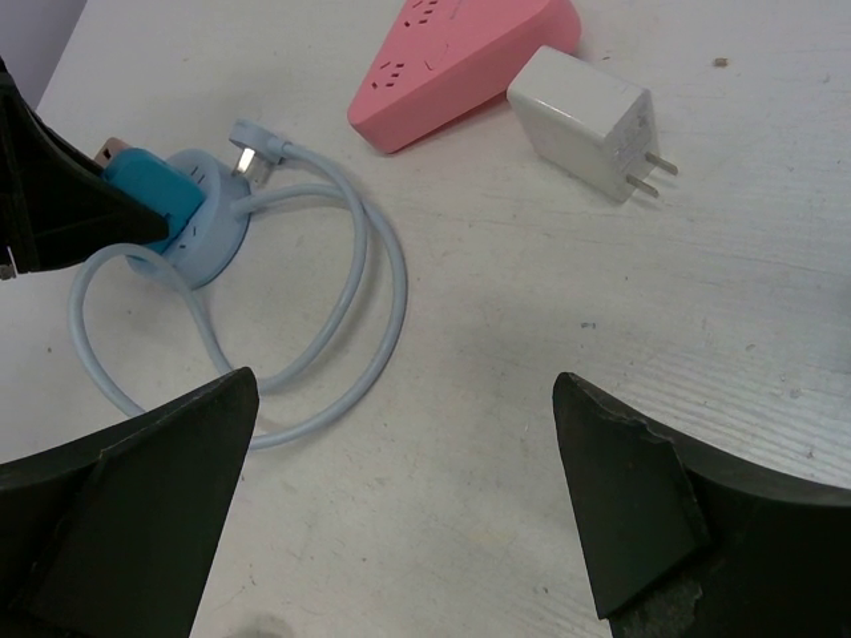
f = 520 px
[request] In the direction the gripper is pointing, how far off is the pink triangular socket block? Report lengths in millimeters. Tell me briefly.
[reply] 198 mm or so.
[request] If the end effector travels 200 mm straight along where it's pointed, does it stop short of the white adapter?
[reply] no
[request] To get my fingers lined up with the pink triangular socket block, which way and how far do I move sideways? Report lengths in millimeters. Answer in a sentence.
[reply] That's 20 mm right.
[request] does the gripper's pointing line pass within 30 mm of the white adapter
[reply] no
